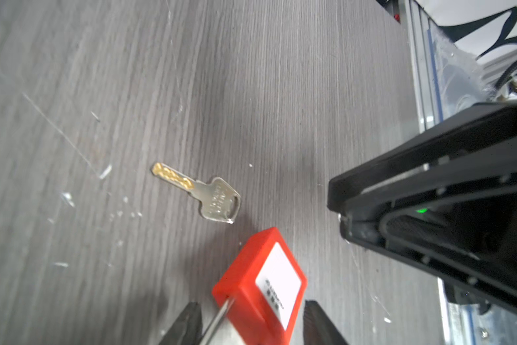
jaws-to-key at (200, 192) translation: 2.7 centimetres to the left / 3.0 centimetres up / 5.0 centimetres forward
